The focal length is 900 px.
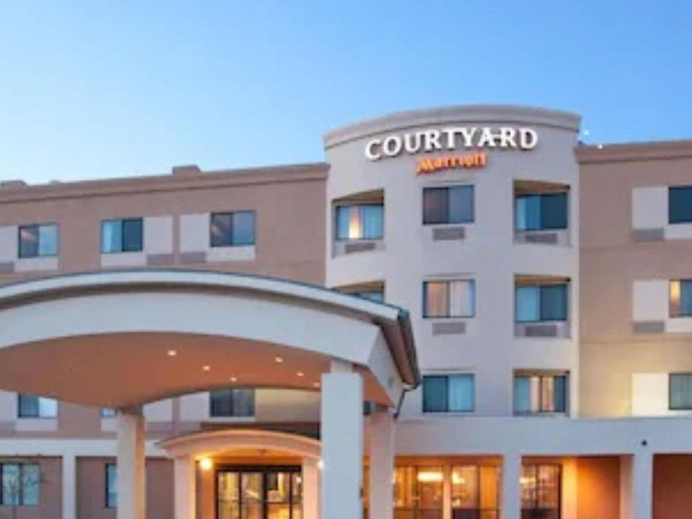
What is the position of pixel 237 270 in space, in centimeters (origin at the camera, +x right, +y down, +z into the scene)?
(-414, 43, 3435)

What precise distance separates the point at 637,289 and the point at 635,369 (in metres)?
2.80

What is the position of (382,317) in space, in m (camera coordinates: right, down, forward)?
(0.66, 1.07, 16.54)

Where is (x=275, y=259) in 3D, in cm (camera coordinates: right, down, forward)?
(-266, -1, 3425)

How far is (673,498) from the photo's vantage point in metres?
32.1

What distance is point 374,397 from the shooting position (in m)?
22.9

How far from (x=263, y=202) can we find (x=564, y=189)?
435 inches

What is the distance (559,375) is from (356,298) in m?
17.7

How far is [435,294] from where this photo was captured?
32293 mm

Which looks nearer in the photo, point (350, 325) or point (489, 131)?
point (350, 325)

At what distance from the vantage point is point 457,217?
32261 mm

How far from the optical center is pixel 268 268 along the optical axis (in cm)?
3422

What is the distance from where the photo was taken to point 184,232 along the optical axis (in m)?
35.2

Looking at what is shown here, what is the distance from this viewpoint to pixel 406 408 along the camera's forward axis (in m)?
31.9

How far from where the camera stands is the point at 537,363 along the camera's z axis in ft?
104

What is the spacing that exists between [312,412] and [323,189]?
27.4ft

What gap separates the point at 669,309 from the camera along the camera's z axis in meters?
32.1

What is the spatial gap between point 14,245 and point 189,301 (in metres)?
22.0

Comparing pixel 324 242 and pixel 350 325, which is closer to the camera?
pixel 350 325

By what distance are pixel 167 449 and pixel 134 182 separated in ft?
38.3

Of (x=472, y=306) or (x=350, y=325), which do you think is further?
(x=472, y=306)
